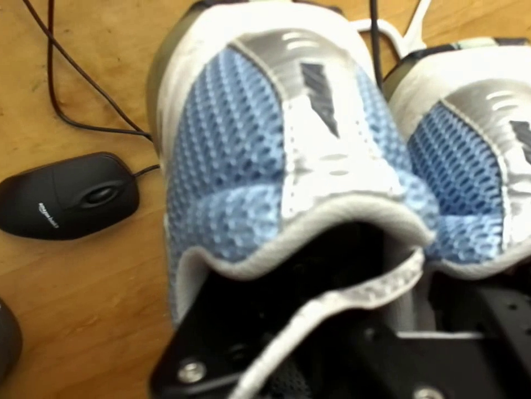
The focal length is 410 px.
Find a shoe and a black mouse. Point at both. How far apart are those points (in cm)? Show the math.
Shoe: at (474, 93), depth: about 14.1 cm
Black mouse: at (67, 198), depth: about 29.4 cm
Offset in the image plane: about 24.1 cm
Depth offset = 29.4 - 14.1 = 15.3 cm
Distance = sqrt(offset in the image plane^2 + depth offset^2) = sqrt(24.1^2 + 15.3^2) = 28.5 cm
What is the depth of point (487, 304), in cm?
9.7
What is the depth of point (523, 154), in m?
0.12
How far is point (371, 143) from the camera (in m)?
0.10
